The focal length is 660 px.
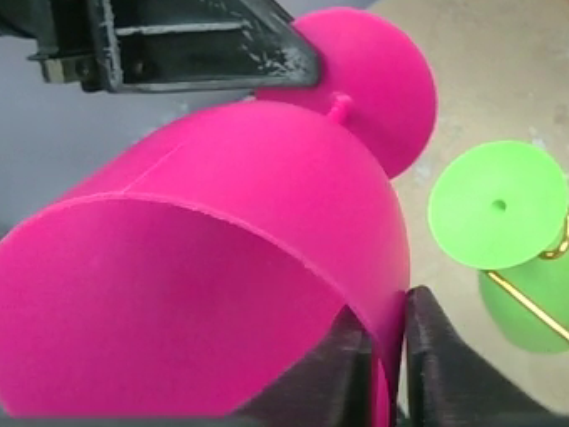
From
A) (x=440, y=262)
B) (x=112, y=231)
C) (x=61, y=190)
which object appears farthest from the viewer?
(x=61, y=190)

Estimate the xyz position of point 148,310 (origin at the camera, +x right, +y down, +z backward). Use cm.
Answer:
(-3.2, 2.3, -16.2)

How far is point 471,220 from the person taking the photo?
13.33 inches

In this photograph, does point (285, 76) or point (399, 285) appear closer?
point (399, 285)

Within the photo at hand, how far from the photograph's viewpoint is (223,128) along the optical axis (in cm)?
14.1

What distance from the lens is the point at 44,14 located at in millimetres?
258

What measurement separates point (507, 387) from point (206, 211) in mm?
53

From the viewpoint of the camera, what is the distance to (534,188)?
327 millimetres

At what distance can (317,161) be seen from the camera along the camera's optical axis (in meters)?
0.14

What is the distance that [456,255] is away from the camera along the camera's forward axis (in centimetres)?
33.1

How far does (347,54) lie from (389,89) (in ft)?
0.07

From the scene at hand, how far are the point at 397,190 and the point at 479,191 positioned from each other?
1.131 feet

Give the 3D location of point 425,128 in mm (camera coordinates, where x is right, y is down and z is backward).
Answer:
(56, -34, -257)

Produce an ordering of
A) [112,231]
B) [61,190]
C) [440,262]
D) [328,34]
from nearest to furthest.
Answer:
[112,231] < [328,34] < [440,262] < [61,190]

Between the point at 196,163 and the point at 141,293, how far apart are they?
0.165ft

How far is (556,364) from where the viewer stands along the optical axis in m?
0.55

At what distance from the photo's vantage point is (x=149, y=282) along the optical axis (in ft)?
0.53

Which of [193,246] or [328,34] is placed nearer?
[193,246]

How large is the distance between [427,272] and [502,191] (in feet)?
1.01

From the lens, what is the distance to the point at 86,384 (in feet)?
0.50

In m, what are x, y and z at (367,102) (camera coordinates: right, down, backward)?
(0.033, -0.043, -0.258)

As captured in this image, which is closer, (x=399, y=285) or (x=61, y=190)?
(x=399, y=285)

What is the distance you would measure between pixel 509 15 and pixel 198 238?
0.64 meters
